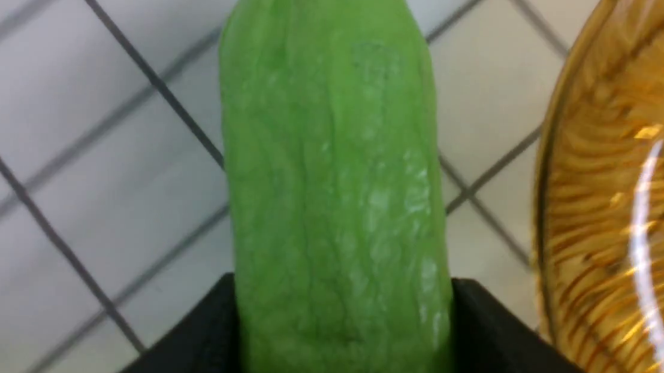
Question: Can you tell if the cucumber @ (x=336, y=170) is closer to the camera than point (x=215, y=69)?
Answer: Yes

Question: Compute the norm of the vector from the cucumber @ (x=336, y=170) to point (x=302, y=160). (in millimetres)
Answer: Close to 6 mm.

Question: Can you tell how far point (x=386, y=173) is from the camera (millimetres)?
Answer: Estimated at 94 mm.

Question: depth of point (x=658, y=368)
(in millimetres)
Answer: Point (x=658, y=368) sits about 144 mm away.

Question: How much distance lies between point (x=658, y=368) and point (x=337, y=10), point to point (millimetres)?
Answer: approx 127 mm

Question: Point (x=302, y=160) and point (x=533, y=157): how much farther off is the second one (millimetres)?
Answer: Estimated 57 mm.

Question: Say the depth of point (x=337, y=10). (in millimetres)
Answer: The camera is 97 mm from point (x=337, y=10).

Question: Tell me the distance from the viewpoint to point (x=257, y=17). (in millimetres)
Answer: Roughly 100 mm.

